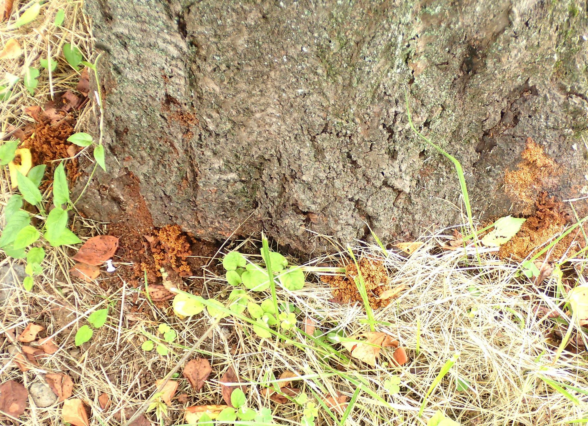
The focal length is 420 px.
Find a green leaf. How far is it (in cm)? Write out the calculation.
Position in the image: (502, 231)
Opposite edges: (484, 244), (522, 217)
Size in pixels = √((522 − 484)² + (244 − 217)²) = 47 px
Actual size ≈ 6.3 cm
Depth = focal length × actual size ÷ size in pixels = 420 × 6.3 ÷ 47 = 56.3 cm
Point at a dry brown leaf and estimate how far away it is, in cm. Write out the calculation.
Position in the image: (369, 346)
Opposite edges: (349, 351), (396, 340)
Size in pixels = √((396 − 349)² + (351 − 340)²) = 48 px
Actual size ≈ 6.4 cm
Depth = focal length × actual size ÷ size in pixels = 420 × 6.4 ÷ 48 = 56.0 cm
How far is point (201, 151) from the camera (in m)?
0.518
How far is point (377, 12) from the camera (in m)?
0.451
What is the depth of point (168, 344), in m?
0.578
